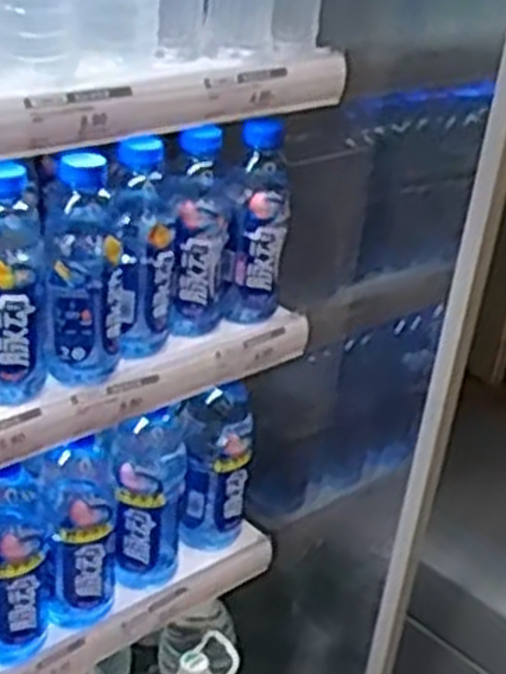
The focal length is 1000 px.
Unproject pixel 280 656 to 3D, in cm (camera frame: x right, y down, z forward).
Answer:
(4.0, 46.7, 145.0)

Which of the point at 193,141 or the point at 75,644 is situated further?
the point at 75,644

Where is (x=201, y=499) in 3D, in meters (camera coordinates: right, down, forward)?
(-0.062, 0.194, 1.188)

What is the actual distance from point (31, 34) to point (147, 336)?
33.6 centimetres

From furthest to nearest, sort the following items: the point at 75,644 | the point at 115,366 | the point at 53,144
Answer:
the point at 75,644
the point at 115,366
the point at 53,144

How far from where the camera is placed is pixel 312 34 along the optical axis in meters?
0.980

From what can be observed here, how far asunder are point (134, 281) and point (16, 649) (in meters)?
0.411

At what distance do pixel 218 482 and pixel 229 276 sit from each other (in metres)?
0.272

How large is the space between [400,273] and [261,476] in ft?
1.009

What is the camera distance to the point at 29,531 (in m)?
0.977

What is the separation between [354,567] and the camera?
1447mm

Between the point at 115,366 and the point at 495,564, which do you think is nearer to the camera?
the point at 115,366

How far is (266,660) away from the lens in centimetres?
144.1

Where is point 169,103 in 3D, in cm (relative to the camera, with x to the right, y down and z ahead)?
(-7.1, -19.4, 84.6)

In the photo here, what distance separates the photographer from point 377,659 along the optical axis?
1.203 meters

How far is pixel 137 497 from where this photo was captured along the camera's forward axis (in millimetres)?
1087

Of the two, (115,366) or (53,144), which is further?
(115,366)

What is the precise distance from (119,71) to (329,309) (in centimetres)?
42.2

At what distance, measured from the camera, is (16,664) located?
1.037m

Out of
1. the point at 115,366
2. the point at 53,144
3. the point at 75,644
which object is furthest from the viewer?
the point at 75,644

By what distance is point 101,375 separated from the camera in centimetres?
94.4

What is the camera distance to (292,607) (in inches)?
56.20
